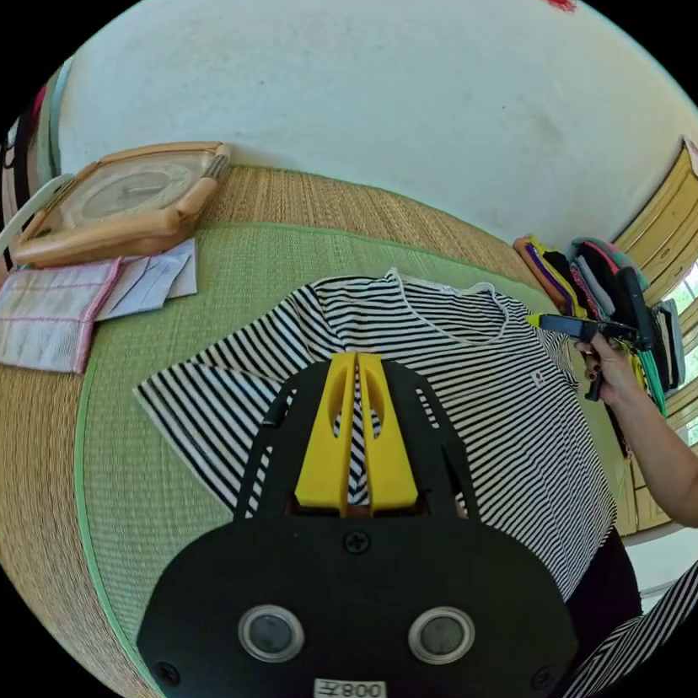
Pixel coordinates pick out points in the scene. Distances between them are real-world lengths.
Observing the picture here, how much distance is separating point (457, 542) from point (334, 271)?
0.335 m

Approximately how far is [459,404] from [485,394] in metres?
0.060

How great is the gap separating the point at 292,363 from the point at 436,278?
32.3 centimetres

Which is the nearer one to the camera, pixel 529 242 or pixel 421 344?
pixel 421 344

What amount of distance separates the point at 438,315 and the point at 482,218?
25.62 inches

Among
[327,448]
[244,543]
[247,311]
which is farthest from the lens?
[247,311]

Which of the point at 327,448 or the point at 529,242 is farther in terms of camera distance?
the point at 529,242

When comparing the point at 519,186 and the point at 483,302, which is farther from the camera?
the point at 519,186

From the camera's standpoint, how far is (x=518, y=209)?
2.238 ft

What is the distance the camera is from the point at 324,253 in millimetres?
350

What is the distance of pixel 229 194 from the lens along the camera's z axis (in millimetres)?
368

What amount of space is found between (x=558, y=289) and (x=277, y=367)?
102.2 cm

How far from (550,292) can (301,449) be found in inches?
42.16

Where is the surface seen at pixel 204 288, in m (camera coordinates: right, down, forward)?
(-0.171, -0.073, 0.249)

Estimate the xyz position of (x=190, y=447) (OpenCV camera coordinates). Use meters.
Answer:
(-0.134, 0.080, 0.164)

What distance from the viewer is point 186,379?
0.191m

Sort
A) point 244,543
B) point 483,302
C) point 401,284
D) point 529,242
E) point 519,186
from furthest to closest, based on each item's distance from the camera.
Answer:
point 529,242
point 519,186
point 483,302
point 401,284
point 244,543

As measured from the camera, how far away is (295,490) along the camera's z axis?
0.062m

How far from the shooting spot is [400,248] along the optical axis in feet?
1.428

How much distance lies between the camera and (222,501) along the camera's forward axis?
0.496ft

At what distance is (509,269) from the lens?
654 millimetres

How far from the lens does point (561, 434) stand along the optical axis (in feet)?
1.064

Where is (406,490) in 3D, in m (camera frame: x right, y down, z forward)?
(0.017, 0.041, 0.060)
